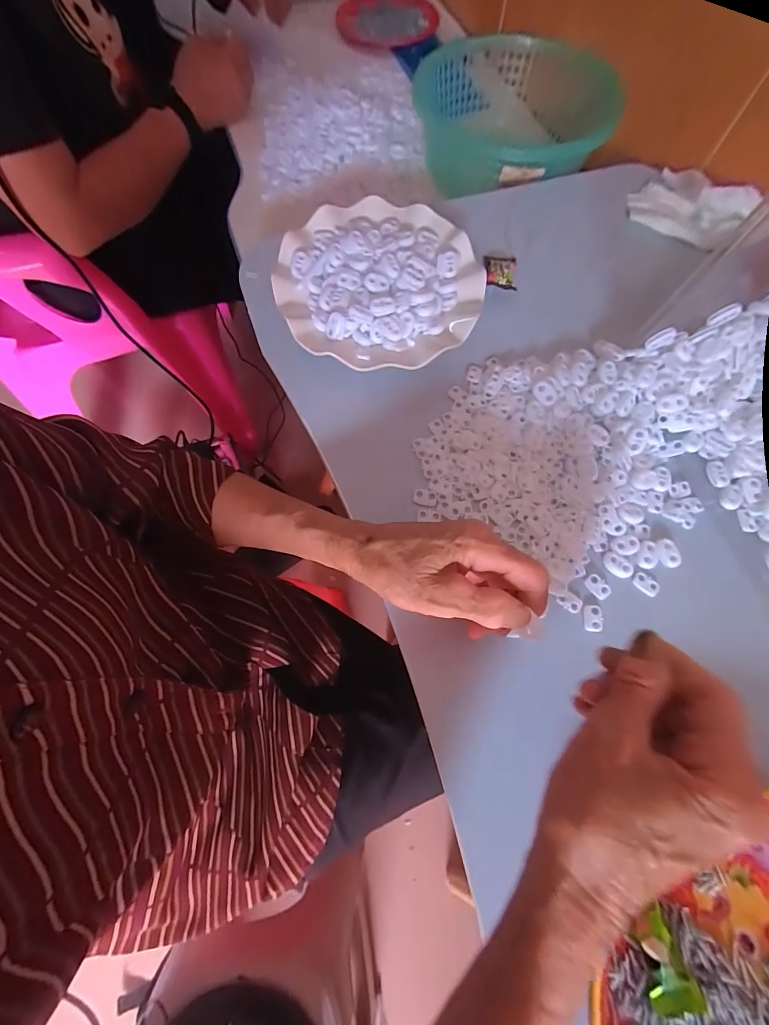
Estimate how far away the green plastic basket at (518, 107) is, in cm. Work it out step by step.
Edge pixels: (412, 100), (625, 100)
Physical span ≈ 25.4 cm
Span in pixels = 625 − 412 = 213 px
Focal length ≈ 390 px
Depth = focal length × physical span ÷ span in pixels = 390 × 25.4 ÷ 213 = 46.5 cm
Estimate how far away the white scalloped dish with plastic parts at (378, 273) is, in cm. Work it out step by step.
Edge pixels: (271, 282), (485, 282)
Physical span ≈ 18.7 cm
Span in pixels = 485 − 271 = 214 px
Depth = focal length × physical span ÷ span in pixels = 390 × 18.7 ÷ 214 = 34.1 cm
